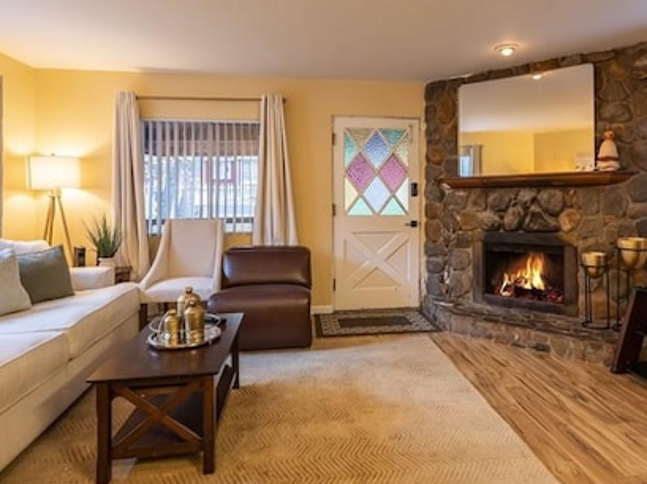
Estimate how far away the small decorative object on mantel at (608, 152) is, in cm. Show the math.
Opposite edges: (608, 129), (608, 170)
Actual span ≈ 31.6 cm
Span in the image = 170 - 129 = 41 px
Focal length ≈ 450 px
Distance = focal length * actual span / span in the image = 450 * 31.6 / 41 = 346.8 cm
